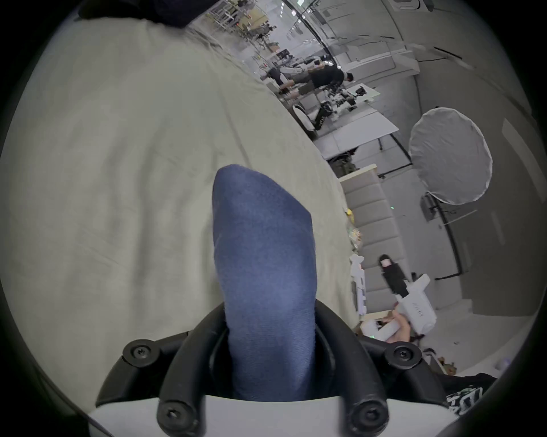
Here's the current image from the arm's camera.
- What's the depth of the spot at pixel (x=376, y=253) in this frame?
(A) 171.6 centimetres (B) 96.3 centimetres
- B
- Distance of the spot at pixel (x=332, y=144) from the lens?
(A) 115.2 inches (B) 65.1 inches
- A
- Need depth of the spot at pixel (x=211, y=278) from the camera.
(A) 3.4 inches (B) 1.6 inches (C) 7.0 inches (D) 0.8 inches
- C
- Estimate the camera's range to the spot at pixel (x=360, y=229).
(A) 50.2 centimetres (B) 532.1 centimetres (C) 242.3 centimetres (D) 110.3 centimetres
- D
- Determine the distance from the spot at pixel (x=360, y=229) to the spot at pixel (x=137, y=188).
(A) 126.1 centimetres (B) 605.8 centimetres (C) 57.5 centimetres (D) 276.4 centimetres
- A
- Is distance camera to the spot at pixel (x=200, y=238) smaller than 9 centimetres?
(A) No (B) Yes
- A
